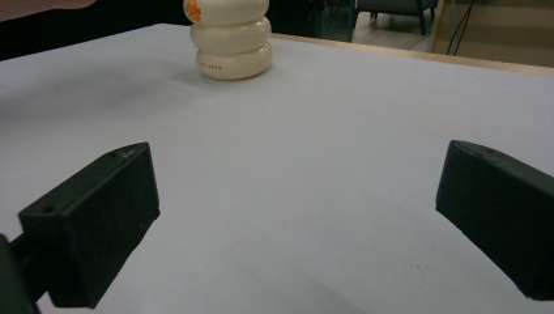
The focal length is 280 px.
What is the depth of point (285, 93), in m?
0.32
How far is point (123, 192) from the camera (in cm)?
7.1
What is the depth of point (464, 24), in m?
1.24
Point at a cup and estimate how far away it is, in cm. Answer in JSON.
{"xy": [233, 39], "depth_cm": 33.0}
